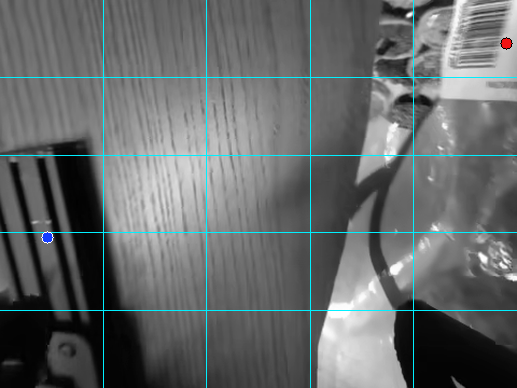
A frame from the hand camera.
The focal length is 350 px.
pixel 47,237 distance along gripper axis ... 9.6 cm.
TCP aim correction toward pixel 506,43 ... Right: 10.1 cm, then up: 6.6 cm.
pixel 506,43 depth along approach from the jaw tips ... 6.2 cm.
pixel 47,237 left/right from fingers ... Left: 9.8 cm.
